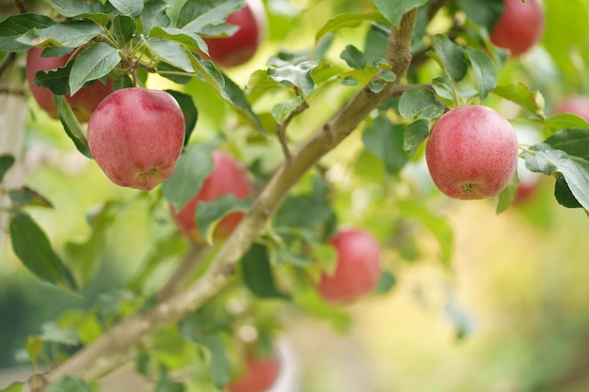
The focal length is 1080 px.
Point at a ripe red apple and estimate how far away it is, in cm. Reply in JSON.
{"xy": [136, 136], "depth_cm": 84.0}
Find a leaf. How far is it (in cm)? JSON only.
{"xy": [62, 34], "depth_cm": 82.1}
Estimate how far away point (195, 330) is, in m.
1.198
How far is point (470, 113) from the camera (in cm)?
86.7
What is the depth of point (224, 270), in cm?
108.5
